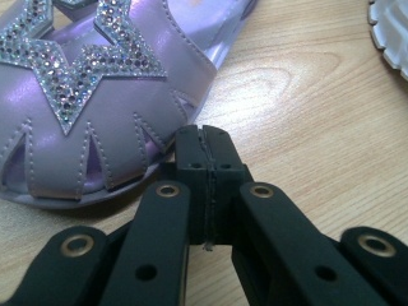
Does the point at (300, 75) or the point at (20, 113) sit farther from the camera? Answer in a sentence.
Of the point at (300, 75) and the point at (20, 113), the more remote from the camera is the point at (300, 75).

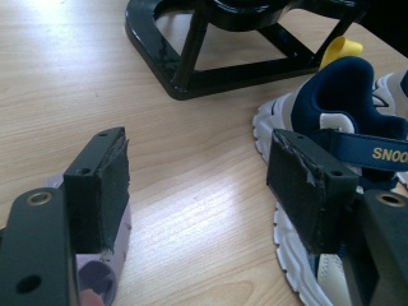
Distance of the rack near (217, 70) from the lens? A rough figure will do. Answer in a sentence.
The range from the camera to the rack near (217, 70) is 329 millimetres.

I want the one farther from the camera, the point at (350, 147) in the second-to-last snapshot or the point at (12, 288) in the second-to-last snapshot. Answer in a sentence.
Ranking the point at (350, 147) in the second-to-last snapshot and the point at (12, 288) in the second-to-last snapshot by depth, the farther comes out as the point at (350, 147) in the second-to-last snapshot.

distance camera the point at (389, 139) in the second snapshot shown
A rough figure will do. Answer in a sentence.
The depth of the point at (389, 139) in the second snapshot shown is 186 millimetres.

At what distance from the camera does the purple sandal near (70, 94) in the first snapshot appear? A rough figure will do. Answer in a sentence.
The purple sandal near (70, 94) in the first snapshot appears at a camera distance of 78 millimetres.

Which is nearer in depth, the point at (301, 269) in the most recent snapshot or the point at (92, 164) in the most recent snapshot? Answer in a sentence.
Of the point at (301, 269) in the most recent snapshot and the point at (92, 164) in the most recent snapshot, the shallower in depth is the point at (92, 164) in the most recent snapshot.

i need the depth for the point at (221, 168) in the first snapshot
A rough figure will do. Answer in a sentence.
The point at (221, 168) in the first snapshot appears at a camera distance of 80 millimetres.

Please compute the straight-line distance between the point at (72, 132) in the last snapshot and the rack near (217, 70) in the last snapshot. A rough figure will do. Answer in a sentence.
The point at (72, 132) in the last snapshot and the rack near (217, 70) in the last snapshot are 182 millimetres apart.

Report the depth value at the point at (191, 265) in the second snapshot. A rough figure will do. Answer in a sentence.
Seen from the camera, the point at (191, 265) in the second snapshot lies at a depth of 194 millimetres.

